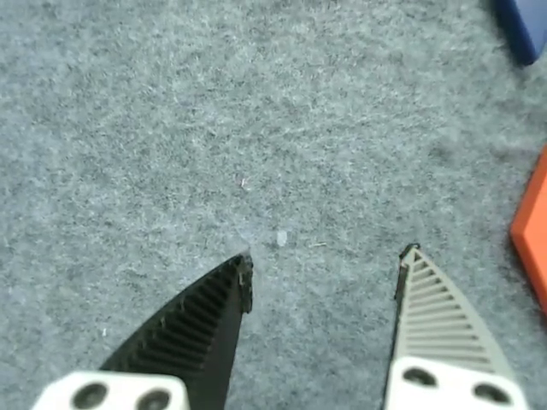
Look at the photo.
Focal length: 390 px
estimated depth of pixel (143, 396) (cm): 7.1
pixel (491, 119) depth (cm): 14.0
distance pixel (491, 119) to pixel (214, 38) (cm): 10.6
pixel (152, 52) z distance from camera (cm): 14.8
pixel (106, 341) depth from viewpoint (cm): 15.8
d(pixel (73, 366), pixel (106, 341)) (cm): 1.8
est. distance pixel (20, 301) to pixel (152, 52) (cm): 11.5
